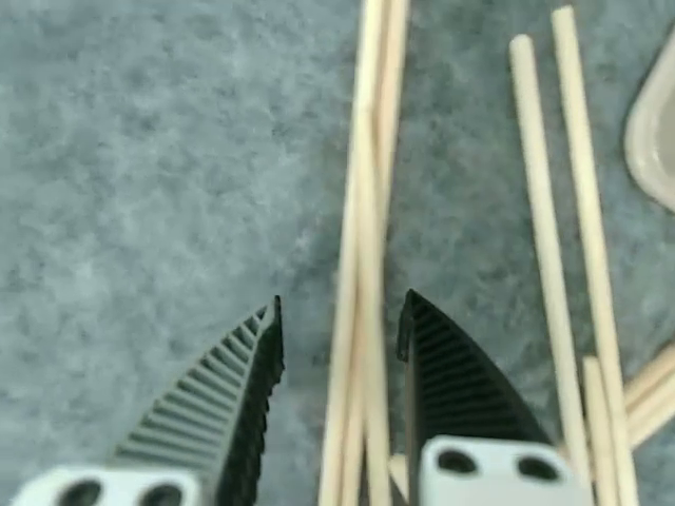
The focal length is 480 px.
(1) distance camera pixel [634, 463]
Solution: 15.3 cm.
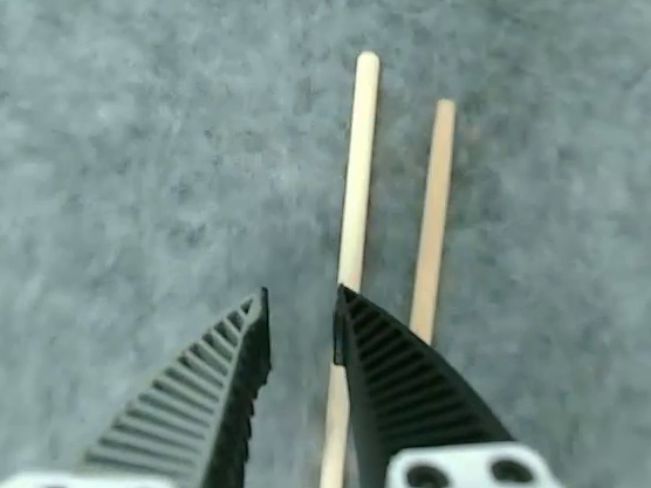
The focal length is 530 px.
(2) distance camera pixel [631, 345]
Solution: 14.9 cm.
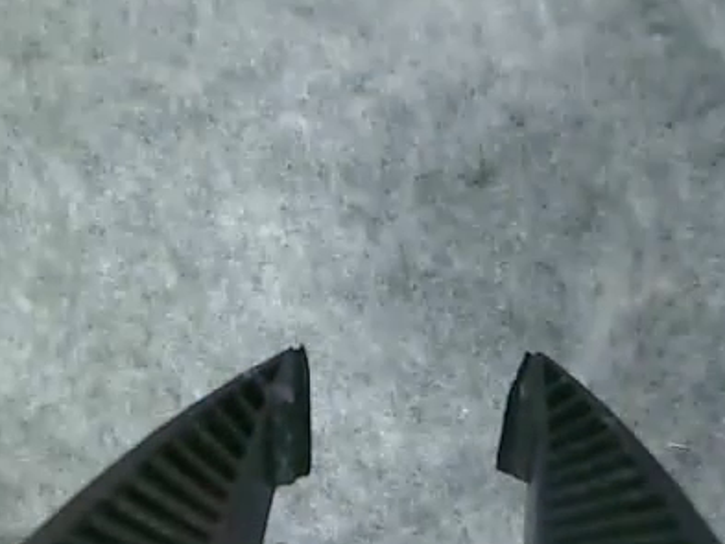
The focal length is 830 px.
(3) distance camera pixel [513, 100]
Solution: 14.9 cm.
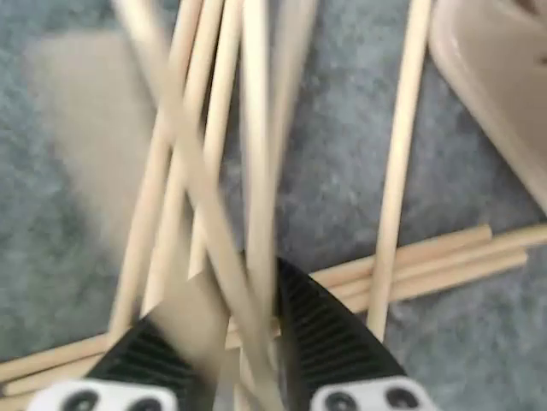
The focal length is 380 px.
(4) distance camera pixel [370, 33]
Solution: 11.8 cm.
